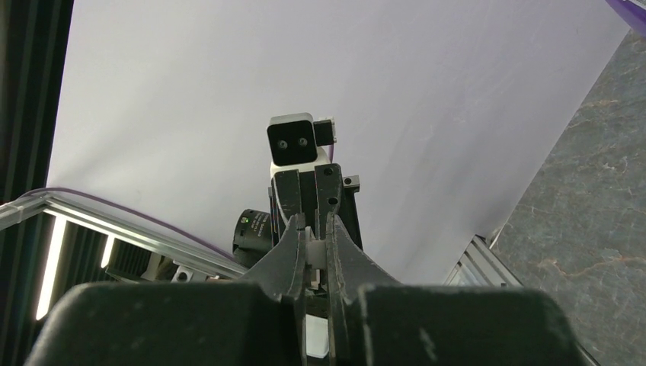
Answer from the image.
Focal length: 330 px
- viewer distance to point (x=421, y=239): 29 in.
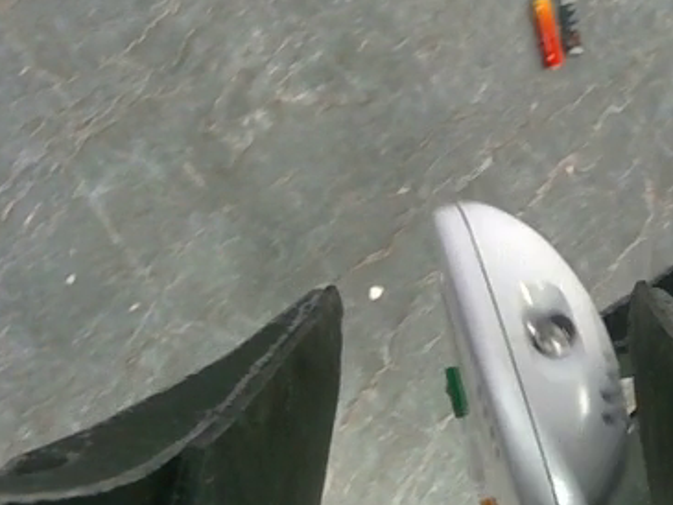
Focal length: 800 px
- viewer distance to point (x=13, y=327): 13 in.
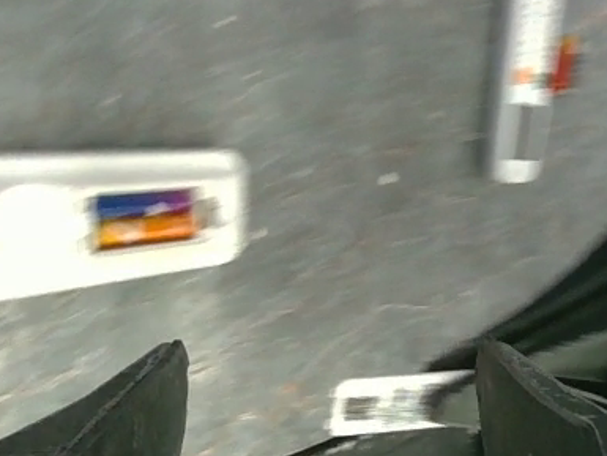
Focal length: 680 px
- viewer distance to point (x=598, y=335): 9 in.
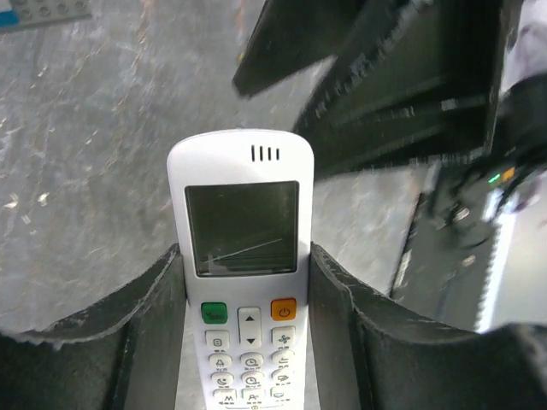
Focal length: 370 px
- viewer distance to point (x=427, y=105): 5 in.
